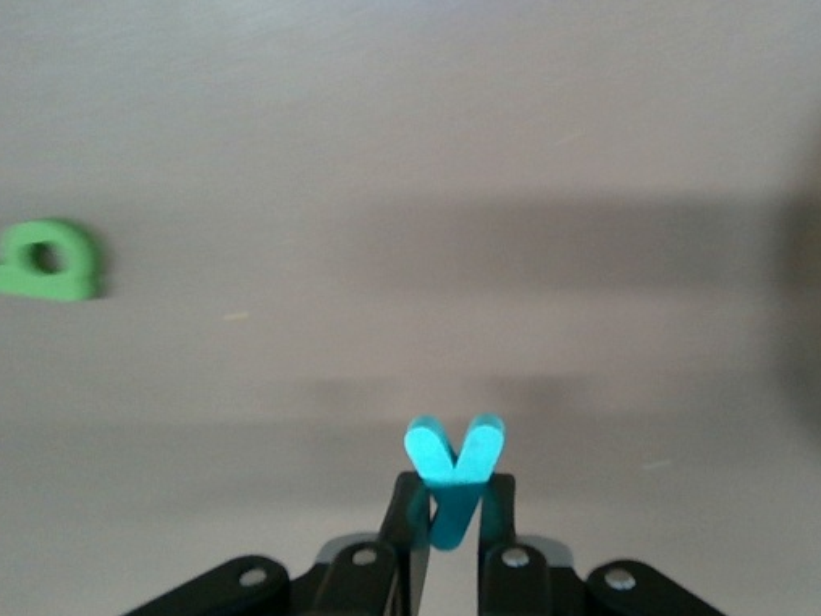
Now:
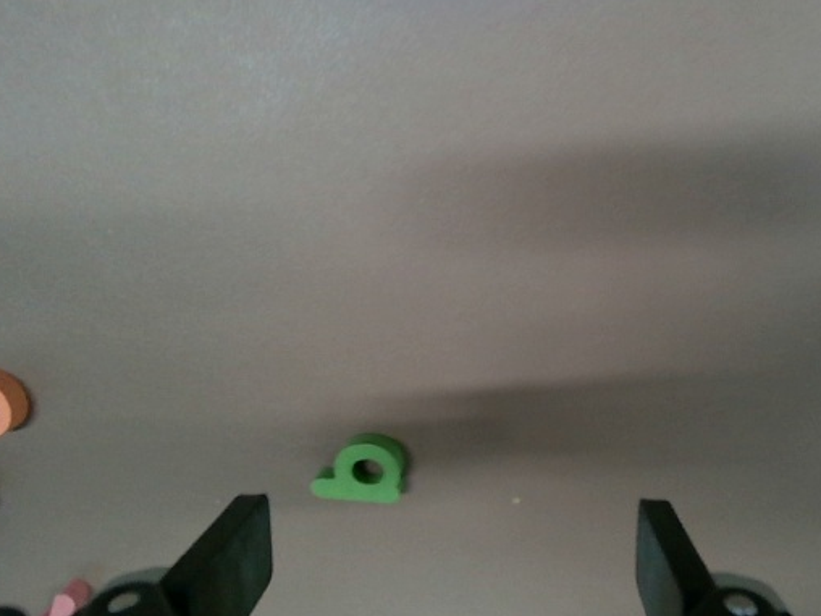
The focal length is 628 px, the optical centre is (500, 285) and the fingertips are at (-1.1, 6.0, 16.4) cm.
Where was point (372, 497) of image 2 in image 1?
[43, 293]
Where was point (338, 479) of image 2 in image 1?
[7, 265]
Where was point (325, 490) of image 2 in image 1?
out of view
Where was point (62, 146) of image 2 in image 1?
out of view
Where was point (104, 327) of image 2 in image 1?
out of view
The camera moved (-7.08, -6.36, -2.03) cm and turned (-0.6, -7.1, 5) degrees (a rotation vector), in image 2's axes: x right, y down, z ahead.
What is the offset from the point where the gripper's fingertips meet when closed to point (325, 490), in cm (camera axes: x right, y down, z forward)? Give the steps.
Match in image 1: out of view, so can't triangulate
Depth ≈ 22.5 cm
Right of the camera = (x - centre x) × depth / focal length = (325 - 500) × 22.5 / 628 = -6.3 cm
Down from the camera = (y - centre y) × depth / focal length = (490 - 285) × 22.5 / 628 = 7.3 cm
Offset = (right, down, depth) - fingertips = (-6.3, 7.3, 22.5) - (-1.1, 6.0, 16.4) = (-5.2, 1.3, 6.1) cm
If I closed now, would that point be between the fingertips? no
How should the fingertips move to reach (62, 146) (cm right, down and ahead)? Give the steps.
Match in image 1: out of view, so can't triangulate
Depth ≈ 20.5 cm
Right of the camera ≈ -14.5 cm
Down from the camera ≈ -4.6 cm
Offset = (right, down, depth) - fingertips = (-14.5, -4.6, 20.5) - (-1.1, 6.0, 16.4) = (-13.4, -10.6, 4.1) cm
If I closed now, would that point be between the fingertips? no
